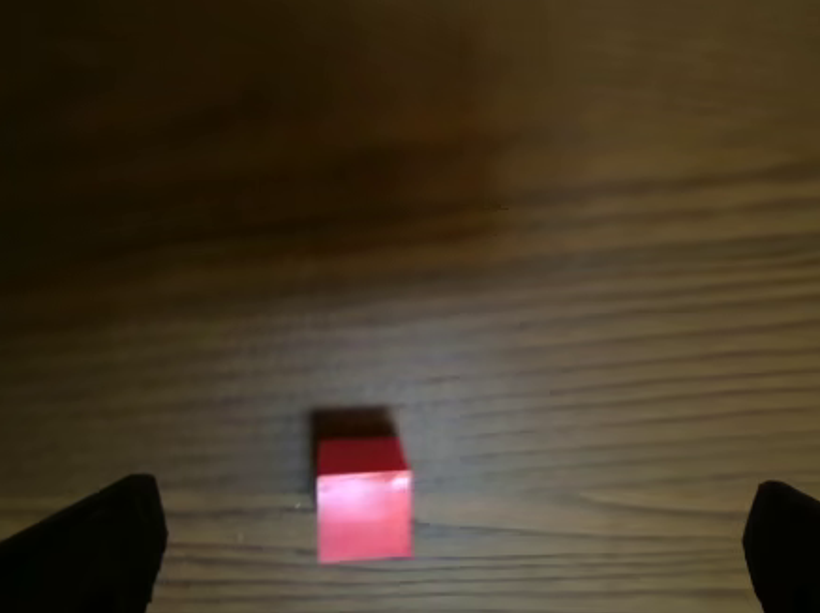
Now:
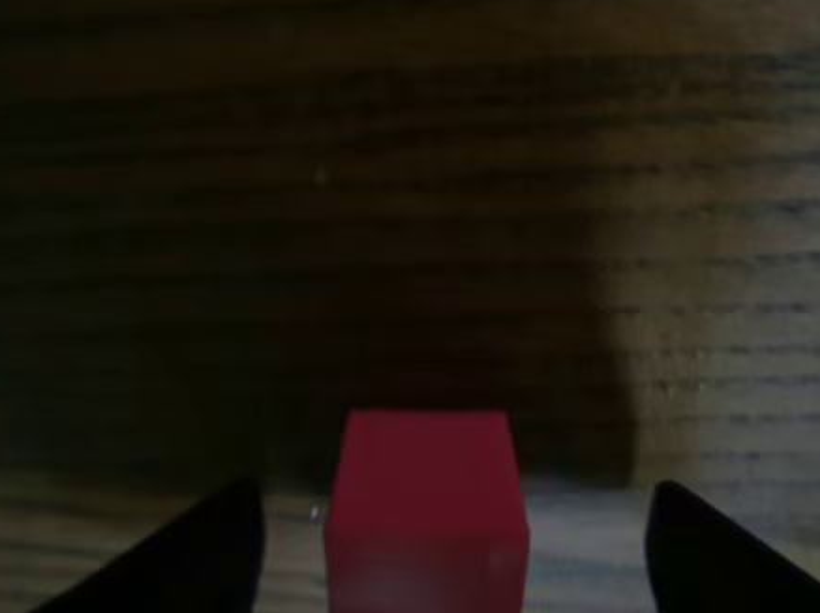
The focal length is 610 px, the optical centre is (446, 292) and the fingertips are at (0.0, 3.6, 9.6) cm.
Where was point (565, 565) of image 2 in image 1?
[439, 529]
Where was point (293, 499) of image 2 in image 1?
[288, 497]
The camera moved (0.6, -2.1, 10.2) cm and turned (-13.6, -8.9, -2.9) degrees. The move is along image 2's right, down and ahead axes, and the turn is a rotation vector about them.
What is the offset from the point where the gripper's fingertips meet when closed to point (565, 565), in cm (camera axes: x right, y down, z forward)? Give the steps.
In image 1: (439, 529)
Lens distortion: small
Corrected for the turn = (439, 529) rotated by (13.6, 8.9, 2.9) degrees = (524, 377)
Shift in y = 377 - 565 = -188 px
Pixels from centre = 377 - 292 = 85 px
Depth = (focal length * move down - pixels from centre * move ahead) / shift = (610 * (-2.1) - 85 * 10.2) / (-188) = (-1281 - 867) / (-188) = -2148 / (-188) = 11.4 cm
Right of the camera = (x - centre x) * depth / focal length = (565 - 446) * 11.4 / 610 = 2.2 cm
Down from the camera = (y - centre y) * depth / focal length = (565 - 292) * 11.4 / 610 = 5.1 cm
From the fingertips = (right, down, depth) - fingertips = (2.2, 5.1, 11.4) - (0.0, 3.6, 9.6) = (2.2, 1.5, 1.8) cm
Is that point where the fingertips would close? no
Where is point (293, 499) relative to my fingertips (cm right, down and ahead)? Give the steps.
In image 1: (288, 497)
Lens distortion: small
Corrected for the turn = (288, 497) rotated by (13.6, 8.9, 2.9) degrees = (385, 336)
Shift in y = 336 - 499 = -163 px
Pixels from centre = 336 - 292 = 44 px
Depth = (focal length * move down - pixels from centre * move ahead) / shift = (610 * (-2.1) - 44 * 10.2) / (-163) = (-1281 - 448.8) / (-163) = -1729.8 / (-163) = 10.6 cm
Right of the camera = (x - centre x) * depth / focal length = (293 - 446) * 10.6 / 610 = -2.7 cm
Down from the camera = (y - centre y) * depth / focal length = (499 - 292) * 10.6 / 610 = 3.6 cm
From the fingertips = (right, down, depth) - fingertips = (-2.7, 3.6, 10.6) - (0.0, 3.6, 9.6) = (-2.7, 0.0, 1.0) cm
Is that point where the fingertips would close? maybe
